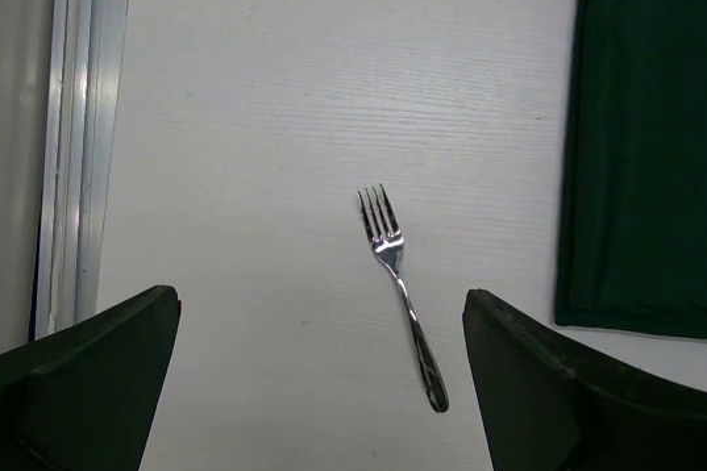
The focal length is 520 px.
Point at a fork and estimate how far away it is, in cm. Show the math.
Pixel: (423, 355)
Edge pixels: (368, 187), (443, 412)
Size in pixels = √((443 - 368)² + (412 - 187)²) = 237 px
Physical size ≈ 16.6 cm
Depth = focal length × physical size / size in pixels = 520 × 16.6 / 237 = 36.4 cm
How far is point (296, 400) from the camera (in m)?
0.368
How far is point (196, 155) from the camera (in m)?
0.373
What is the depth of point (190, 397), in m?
0.372
